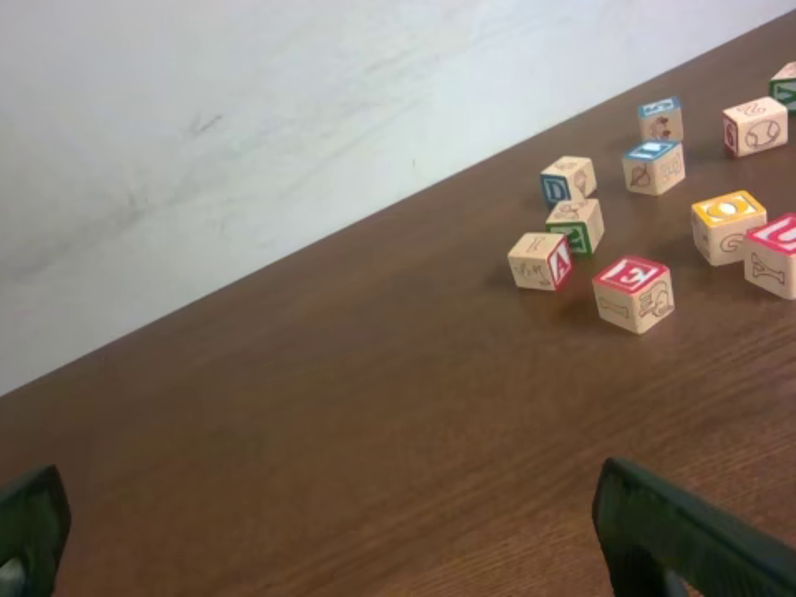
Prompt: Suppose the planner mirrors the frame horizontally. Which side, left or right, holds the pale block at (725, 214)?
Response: Left.

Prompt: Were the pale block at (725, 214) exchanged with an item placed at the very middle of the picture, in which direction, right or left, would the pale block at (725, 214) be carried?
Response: Left.

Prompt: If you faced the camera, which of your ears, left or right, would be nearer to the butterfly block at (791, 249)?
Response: Left.

